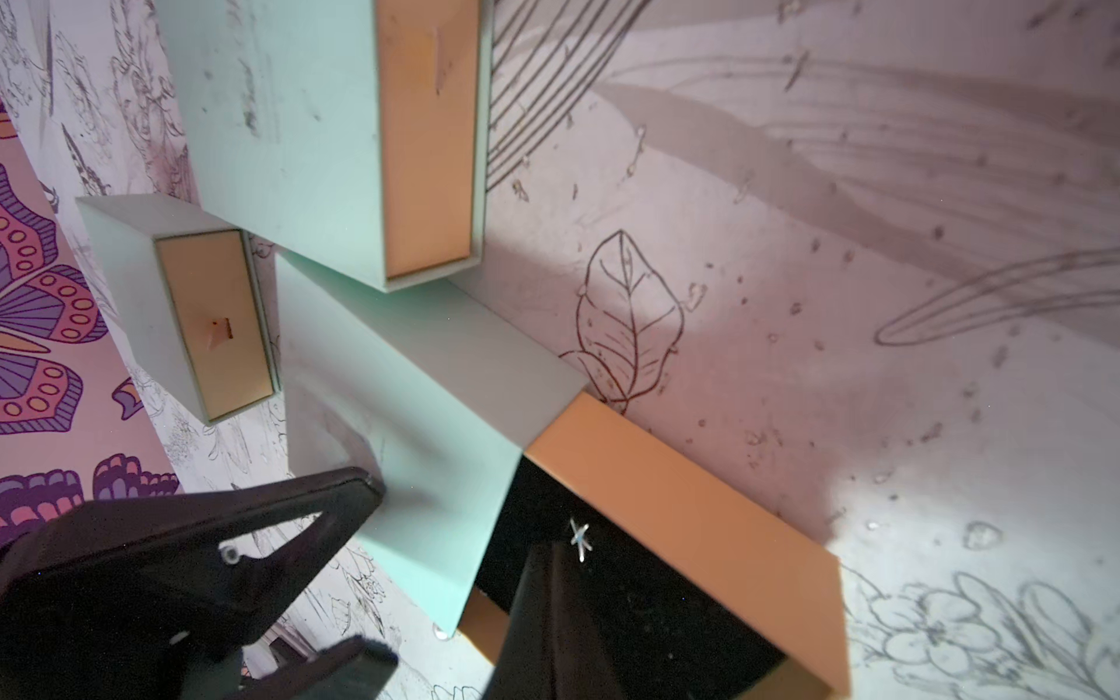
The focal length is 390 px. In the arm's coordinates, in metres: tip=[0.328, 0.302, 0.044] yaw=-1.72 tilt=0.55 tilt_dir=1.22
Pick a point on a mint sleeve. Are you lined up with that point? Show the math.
Mint sleeve: at (425, 435)
Where the gripper would land: (610, 481)
Error right in the image ~ -0.038 m
Error up in the image ~ 0.024 m
Image right, in the arm's axes = (cos(yaw), sin(yaw)) = (cos(-1.72), sin(-1.72)) = (-0.149, -0.989)
Image up, in the arm's axes = (-sin(yaw), cos(yaw)) = (0.989, -0.149)
Move = error right * image right + error up * image up = -0.038 * (-0.149, -0.989) + 0.024 * (0.989, -0.149) = (0.029, 0.034) m
Goal = tip + move = (0.328, 0.302) + (0.029, 0.034) = (0.357, 0.336) m
Length of the move = sqrt(0.029**2 + 0.034**2) = 0.045 m
Lined up (within 0.02 m)? 0.045 >= 0.02, so no
